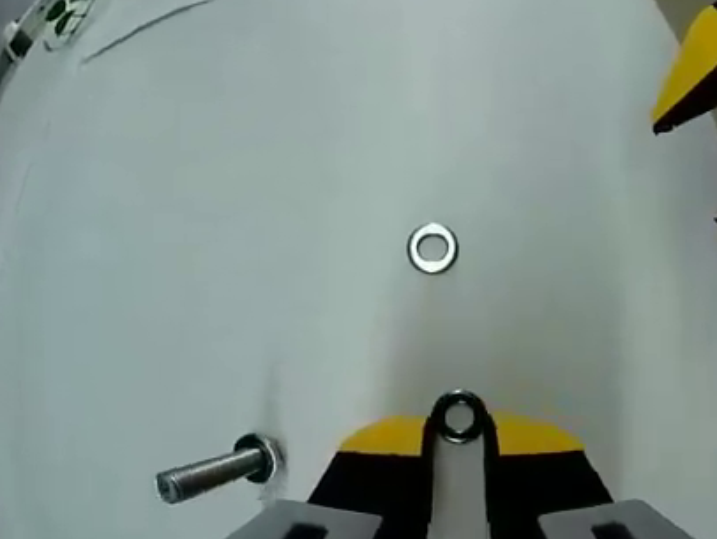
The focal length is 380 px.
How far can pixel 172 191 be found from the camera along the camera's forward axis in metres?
0.19

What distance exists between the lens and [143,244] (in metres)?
0.19

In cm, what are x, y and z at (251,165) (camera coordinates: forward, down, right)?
(18.1, -5.1, -5.7)

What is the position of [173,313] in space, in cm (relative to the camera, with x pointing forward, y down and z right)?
(17.1, 2.2, -9.4)

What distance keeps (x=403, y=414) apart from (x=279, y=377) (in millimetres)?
53

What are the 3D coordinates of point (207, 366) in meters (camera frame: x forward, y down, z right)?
(0.159, 0.044, -0.072)

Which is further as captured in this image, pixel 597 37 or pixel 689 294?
pixel 597 37

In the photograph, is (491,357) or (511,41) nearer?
(491,357)

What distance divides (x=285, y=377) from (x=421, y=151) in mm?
113

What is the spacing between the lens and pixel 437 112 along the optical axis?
162 mm

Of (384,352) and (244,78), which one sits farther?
(244,78)

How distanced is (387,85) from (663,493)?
0.761ft

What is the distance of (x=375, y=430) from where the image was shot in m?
0.10

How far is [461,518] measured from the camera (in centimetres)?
11.7

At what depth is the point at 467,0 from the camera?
0.593ft

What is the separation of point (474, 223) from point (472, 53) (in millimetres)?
99

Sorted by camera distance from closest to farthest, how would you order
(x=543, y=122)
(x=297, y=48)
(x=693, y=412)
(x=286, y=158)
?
(x=693, y=412) < (x=543, y=122) < (x=286, y=158) < (x=297, y=48)

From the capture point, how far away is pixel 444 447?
4.96 inches

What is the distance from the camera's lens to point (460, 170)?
0.15m

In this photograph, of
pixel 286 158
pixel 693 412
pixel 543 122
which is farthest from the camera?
pixel 286 158

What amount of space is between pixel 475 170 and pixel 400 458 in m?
0.12

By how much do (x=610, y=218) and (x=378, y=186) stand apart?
3.99 inches

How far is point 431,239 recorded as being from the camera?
14.7cm
